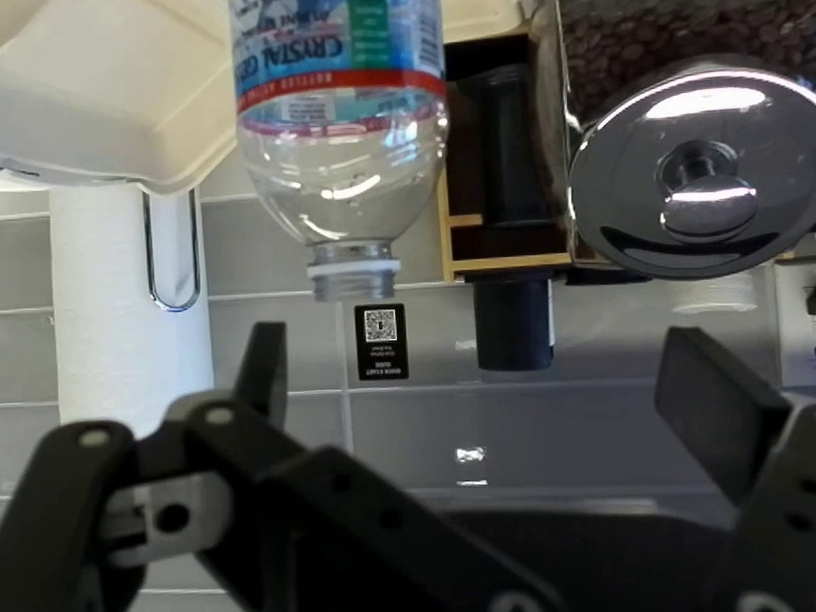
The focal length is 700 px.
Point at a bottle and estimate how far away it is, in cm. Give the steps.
Position in the image: (336, 27)
Edges: (239, 118), (446, 106)
Span in the image = sqrt((446 - 239)^2 + (118 - 106)^2) = 207 px
True span ≈ 5.9 cm
Distance = focal length * true span / span in the image = 700 * 5.9 / 207 = 20.0 cm
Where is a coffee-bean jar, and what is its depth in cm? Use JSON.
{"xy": [690, 16], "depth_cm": 33.6}
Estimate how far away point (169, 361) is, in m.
0.56
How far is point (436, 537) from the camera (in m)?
0.08
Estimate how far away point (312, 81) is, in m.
0.18
